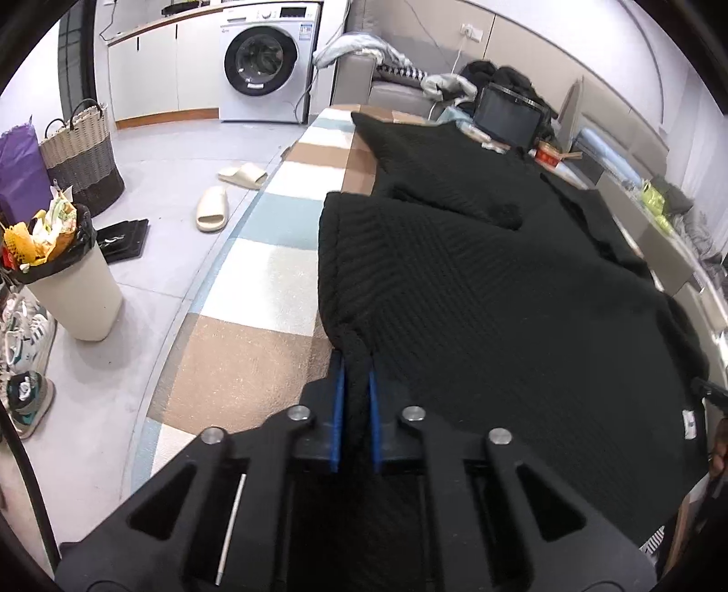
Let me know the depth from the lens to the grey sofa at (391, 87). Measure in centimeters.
Roughly 139.3 centimetres.

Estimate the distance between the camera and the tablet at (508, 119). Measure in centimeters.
Roughly 80.5 centimetres.

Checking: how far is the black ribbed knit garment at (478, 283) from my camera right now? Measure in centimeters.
Roughly 18.1 centimetres.

